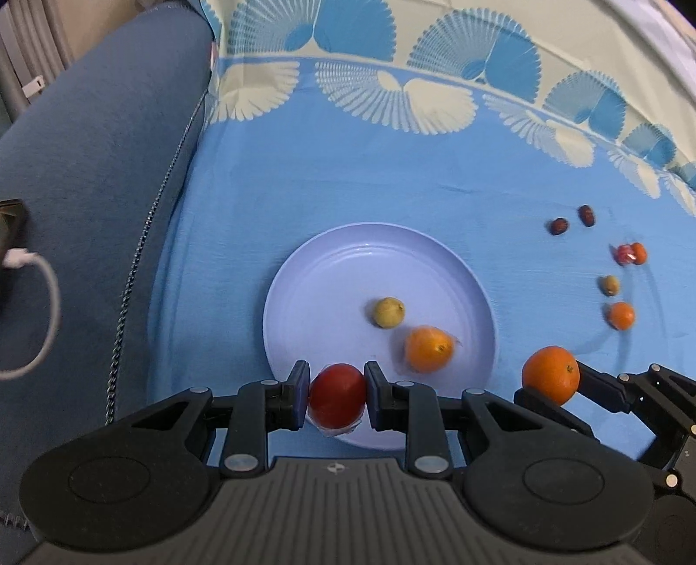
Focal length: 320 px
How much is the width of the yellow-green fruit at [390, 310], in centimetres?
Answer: 2.5 cm or so.
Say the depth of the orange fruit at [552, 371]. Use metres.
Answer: Somewhere near 0.149 m.
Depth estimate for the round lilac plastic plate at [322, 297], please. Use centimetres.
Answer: The round lilac plastic plate at [322, 297] sits about 27.8 cm away.
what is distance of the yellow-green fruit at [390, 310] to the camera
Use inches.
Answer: Depth: 10.3 in.
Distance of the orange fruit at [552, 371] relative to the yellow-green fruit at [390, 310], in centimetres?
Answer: Best guess: 14.0 cm.
